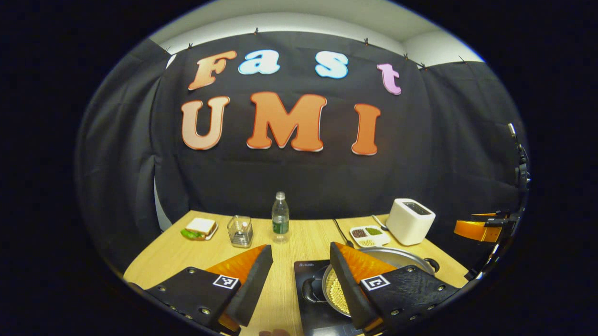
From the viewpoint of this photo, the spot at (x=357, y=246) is 46 centimeters away.
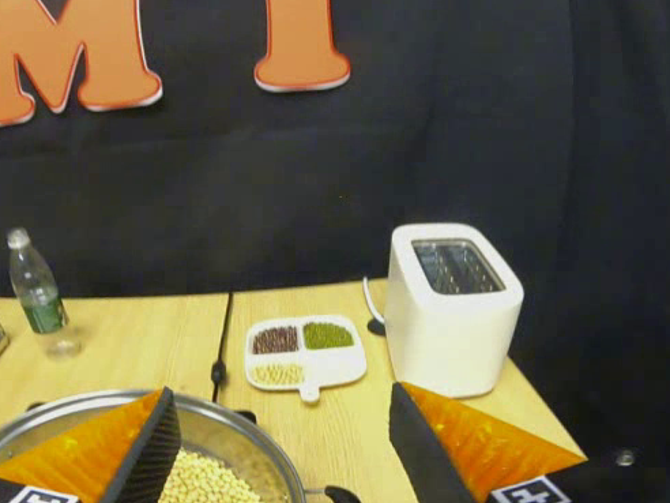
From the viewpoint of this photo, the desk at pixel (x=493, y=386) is 47 centimeters away.
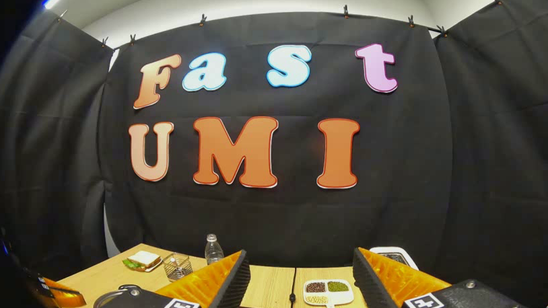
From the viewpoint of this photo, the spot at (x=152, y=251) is 75 centimeters away.
